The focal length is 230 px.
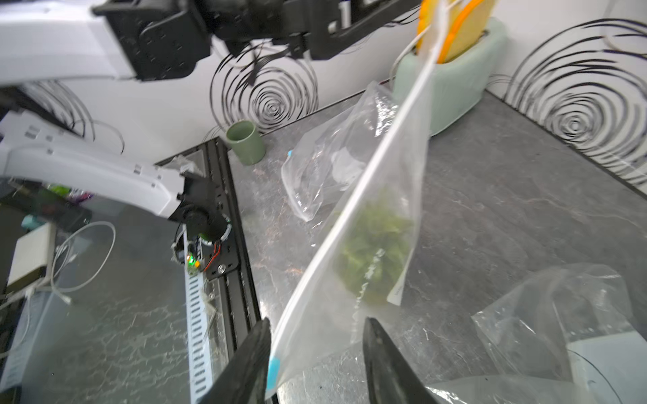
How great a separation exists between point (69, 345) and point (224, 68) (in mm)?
646

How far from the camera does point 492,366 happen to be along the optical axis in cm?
32.0

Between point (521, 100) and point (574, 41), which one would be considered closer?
point (574, 41)

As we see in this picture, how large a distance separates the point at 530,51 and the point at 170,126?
35.34 inches

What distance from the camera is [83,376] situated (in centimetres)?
40.9

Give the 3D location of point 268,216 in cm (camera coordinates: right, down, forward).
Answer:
(-11.2, 3.4, 51.9)

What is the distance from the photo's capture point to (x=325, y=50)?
0.581ft

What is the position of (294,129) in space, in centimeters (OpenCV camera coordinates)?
(-6.7, -19.5, 65.7)

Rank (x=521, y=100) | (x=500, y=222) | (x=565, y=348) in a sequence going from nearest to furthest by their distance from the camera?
(x=565, y=348) → (x=500, y=222) → (x=521, y=100)

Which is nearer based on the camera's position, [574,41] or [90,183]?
[90,183]

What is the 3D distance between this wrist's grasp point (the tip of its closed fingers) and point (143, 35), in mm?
258

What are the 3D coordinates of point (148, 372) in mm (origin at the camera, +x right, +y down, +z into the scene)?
(-294, 281, 394)

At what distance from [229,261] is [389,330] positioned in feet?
1.065

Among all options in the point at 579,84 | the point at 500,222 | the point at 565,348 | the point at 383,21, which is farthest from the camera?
the point at 579,84

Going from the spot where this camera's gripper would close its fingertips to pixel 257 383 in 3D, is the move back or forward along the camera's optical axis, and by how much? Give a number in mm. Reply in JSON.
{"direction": "back", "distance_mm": 19}

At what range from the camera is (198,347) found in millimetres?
400

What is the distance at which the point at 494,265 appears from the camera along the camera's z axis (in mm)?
386

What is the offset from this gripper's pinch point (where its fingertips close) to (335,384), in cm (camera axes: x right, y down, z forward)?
(2.7, 21.0, 24.7)

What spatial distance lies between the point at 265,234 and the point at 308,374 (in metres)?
0.254

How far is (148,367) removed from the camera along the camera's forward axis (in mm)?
398

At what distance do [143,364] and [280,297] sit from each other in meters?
0.265

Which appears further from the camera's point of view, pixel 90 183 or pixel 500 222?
pixel 500 222

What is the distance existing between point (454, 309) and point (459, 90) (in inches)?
15.66

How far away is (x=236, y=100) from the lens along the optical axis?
635 mm

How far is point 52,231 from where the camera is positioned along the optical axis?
58.2 cm

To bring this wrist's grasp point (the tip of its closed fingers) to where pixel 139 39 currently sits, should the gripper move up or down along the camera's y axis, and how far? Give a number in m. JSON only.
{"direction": "up", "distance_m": 0.182}

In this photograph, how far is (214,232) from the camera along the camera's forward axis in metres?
0.463
